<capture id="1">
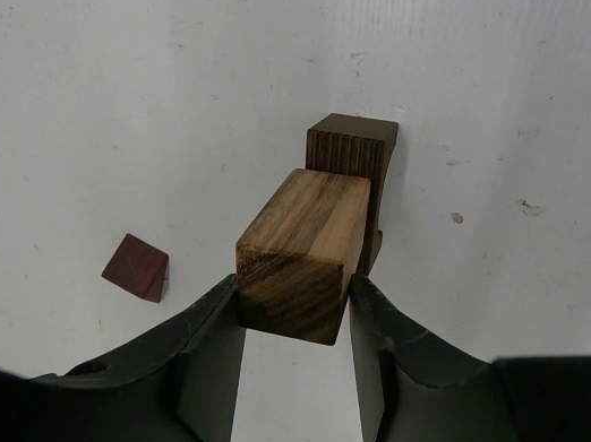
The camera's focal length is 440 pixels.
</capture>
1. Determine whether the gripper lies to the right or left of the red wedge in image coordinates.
right
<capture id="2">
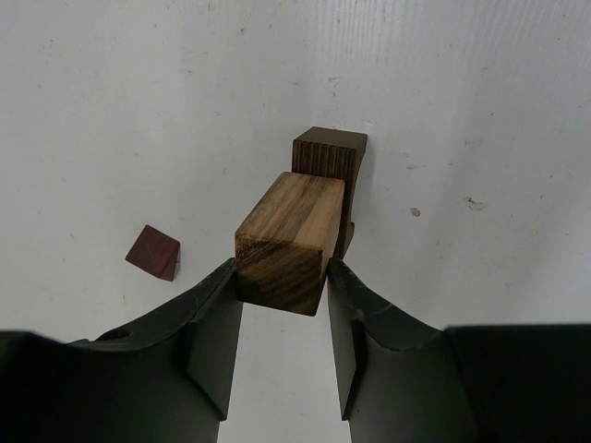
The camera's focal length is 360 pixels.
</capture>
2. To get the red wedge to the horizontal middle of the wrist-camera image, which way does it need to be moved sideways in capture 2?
right
